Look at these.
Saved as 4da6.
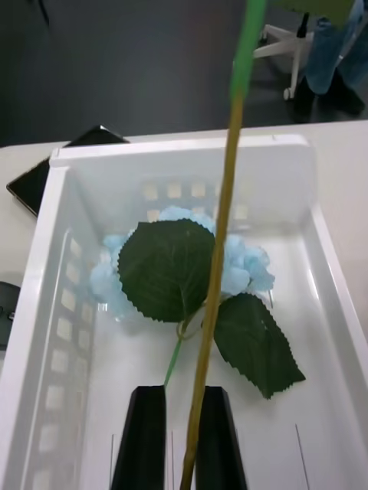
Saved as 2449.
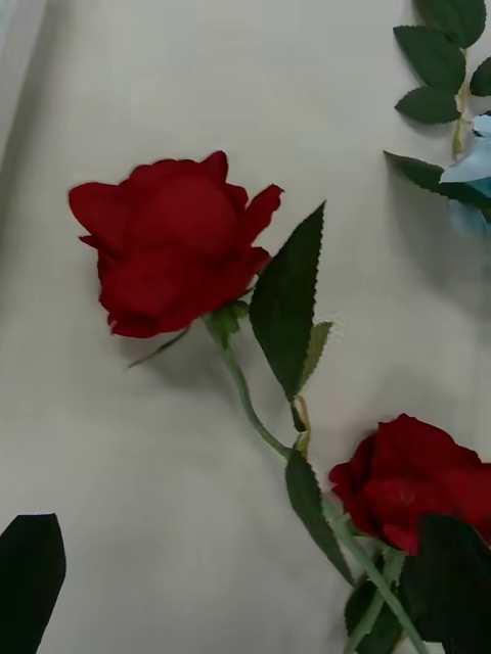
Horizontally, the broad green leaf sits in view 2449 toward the right.
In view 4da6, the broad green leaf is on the right.
